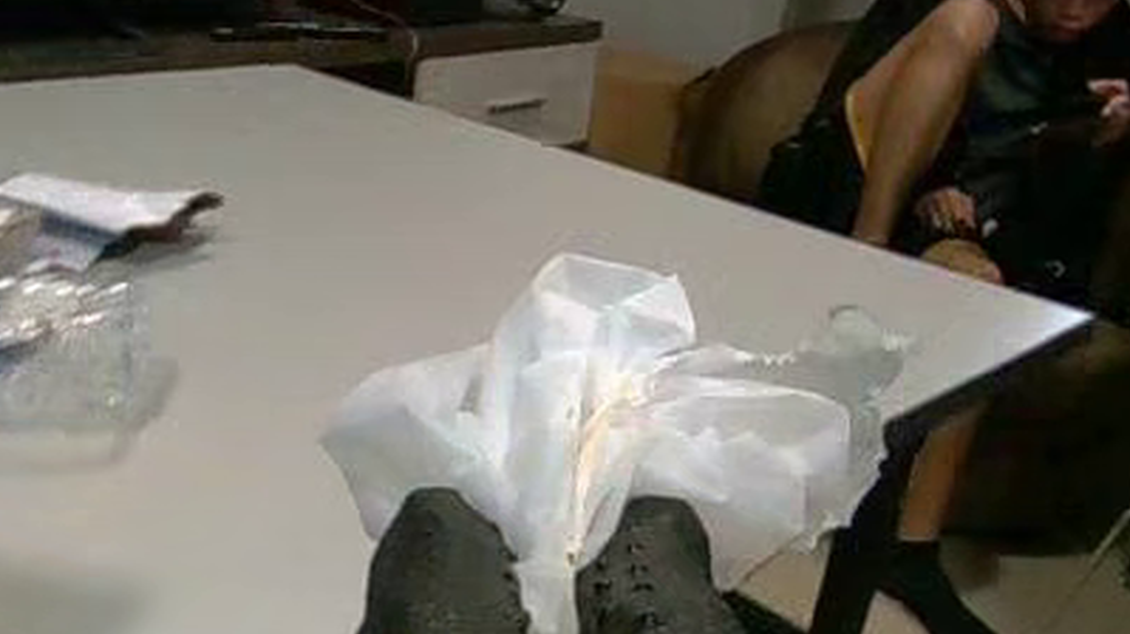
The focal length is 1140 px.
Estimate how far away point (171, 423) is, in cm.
40.5
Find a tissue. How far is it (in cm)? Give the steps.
Pixel: (607, 392)
Opposite edges: (524, 289), (742, 578)
Apparent span = √((742 - 524)² + (578 - 289)²) = 362 px
Actual span ≈ 3.2 cm
Depth = focal length × actual span / apparent span = 1140 × 3.2 / 362 = 10.1 cm
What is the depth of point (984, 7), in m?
1.53
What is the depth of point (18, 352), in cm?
38.9
